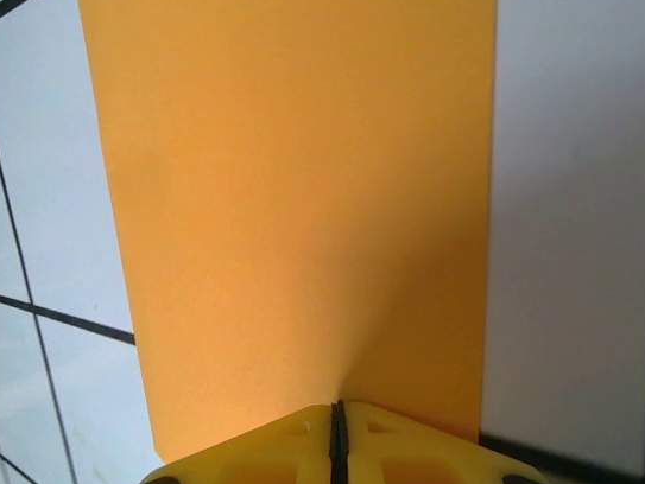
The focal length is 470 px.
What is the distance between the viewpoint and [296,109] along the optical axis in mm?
84

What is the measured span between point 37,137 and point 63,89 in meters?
0.025

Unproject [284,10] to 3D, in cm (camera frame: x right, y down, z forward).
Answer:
(-0.6, -4.0, 8.1)

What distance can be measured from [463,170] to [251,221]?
0.151 ft

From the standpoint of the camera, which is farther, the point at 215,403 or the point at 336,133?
the point at 215,403

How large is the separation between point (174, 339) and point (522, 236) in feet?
0.306

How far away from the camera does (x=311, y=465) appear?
0.066 meters

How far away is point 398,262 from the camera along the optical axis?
3.07 inches

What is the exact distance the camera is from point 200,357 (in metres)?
0.118

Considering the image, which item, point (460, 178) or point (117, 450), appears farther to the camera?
point (117, 450)

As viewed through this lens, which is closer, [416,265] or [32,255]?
[416,265]

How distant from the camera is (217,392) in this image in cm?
11.7

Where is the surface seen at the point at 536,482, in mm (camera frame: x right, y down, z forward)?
(28, 32, 60)

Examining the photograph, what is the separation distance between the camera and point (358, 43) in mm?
74

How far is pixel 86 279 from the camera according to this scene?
0.489ft

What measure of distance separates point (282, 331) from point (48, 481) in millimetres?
196

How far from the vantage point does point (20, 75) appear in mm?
146
